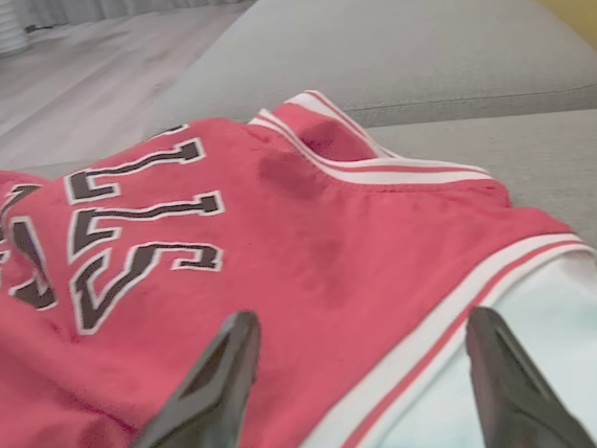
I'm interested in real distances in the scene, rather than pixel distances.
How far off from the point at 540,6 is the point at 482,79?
30.3 cm

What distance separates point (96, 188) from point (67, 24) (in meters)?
4.012

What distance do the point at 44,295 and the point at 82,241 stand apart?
0.047 meters

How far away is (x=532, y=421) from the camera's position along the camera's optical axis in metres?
0.073

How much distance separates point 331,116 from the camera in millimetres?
288

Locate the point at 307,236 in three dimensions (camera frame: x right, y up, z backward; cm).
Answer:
(0.4, -0.5, -22.2)

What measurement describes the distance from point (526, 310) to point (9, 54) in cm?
352.5

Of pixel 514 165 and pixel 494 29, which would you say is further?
pixel 494 29

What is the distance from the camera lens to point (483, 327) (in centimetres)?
9.4

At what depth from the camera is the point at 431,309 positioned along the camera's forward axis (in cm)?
18.6

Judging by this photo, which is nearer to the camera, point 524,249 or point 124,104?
point 524,249

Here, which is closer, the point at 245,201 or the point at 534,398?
the point at 534,398

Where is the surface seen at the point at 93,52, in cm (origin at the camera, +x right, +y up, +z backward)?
(-101.1, 84.3, -279.7)

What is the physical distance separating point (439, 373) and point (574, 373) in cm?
4.3

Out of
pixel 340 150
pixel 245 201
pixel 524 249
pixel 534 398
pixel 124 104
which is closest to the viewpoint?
pixel 534 398

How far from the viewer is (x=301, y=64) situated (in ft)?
2.046

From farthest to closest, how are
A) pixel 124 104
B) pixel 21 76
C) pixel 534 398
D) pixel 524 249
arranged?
pixel 21 76, pixel 124 104, pixel 524 249, pixel 534 398

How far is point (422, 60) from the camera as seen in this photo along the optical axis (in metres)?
0.577

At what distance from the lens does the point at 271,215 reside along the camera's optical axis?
0.225 m

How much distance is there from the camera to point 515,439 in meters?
0.074

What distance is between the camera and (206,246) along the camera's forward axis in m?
0.218

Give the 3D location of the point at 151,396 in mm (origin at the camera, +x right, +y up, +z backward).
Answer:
(-45, -53, -158)

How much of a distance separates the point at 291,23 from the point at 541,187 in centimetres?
59.1
